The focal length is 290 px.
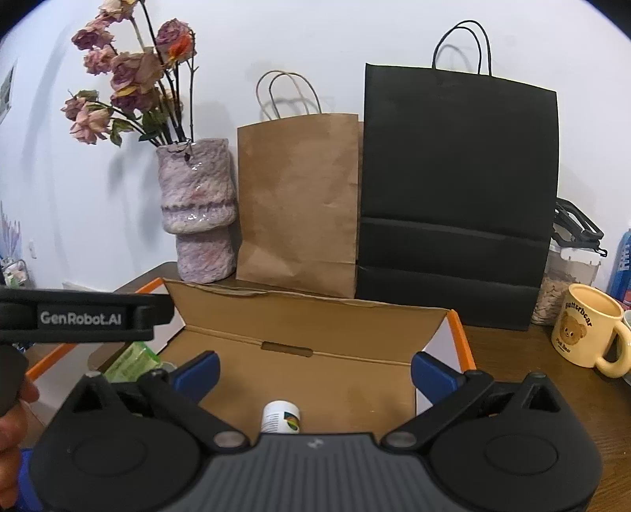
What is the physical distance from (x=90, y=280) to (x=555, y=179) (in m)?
1.20

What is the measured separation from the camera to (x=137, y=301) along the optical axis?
11.9 centimetres

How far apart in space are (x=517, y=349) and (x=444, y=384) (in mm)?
281

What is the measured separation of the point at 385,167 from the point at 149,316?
297 millimetres

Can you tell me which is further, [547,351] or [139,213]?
[139,213]

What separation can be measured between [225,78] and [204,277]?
0.37 m

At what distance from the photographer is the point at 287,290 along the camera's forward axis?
0.45 m

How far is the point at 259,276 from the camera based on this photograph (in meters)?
0.47

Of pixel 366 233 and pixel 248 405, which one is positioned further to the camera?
pixel 366 233

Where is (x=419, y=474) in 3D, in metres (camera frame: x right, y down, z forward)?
(0.019, 0.036, 0.044)

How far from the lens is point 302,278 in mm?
436

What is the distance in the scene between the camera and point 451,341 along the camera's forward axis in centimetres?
22.1

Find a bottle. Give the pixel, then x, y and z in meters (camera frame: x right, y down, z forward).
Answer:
(281, 422), at (-0.026, 0.098, 0.193)

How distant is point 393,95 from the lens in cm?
28.5

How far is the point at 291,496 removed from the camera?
4.0 centimetres

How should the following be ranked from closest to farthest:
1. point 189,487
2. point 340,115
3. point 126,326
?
point 189,487
point 126,326
point 340,115

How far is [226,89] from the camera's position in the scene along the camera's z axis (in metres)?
0.43

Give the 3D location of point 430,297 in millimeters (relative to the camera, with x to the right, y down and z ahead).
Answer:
(146, 17, 358)
